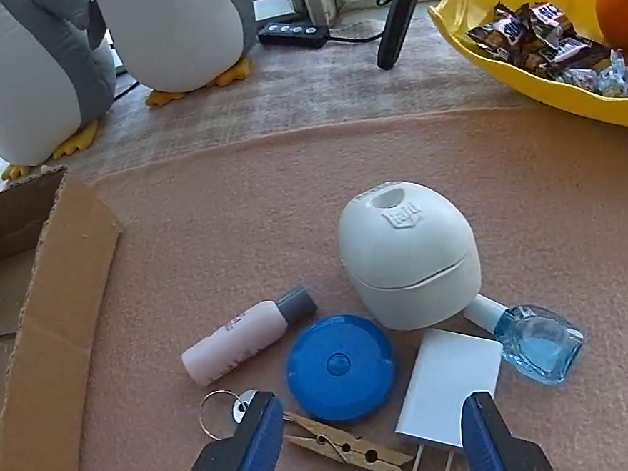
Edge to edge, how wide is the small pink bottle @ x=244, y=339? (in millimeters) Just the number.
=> 21
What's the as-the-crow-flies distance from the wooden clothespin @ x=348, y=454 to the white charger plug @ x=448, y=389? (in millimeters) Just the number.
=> 49
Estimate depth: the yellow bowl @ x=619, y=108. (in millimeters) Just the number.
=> 194
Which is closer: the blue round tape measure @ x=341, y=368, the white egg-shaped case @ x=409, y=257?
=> white egg-shaped case
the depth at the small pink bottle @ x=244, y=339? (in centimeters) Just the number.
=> 20.2
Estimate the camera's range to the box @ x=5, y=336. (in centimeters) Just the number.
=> 24.7
